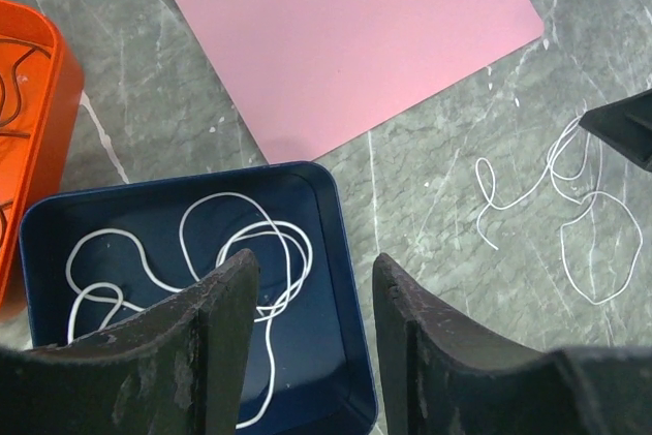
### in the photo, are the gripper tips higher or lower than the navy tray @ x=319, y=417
higher

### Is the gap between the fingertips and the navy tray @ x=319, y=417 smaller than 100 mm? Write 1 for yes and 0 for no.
0

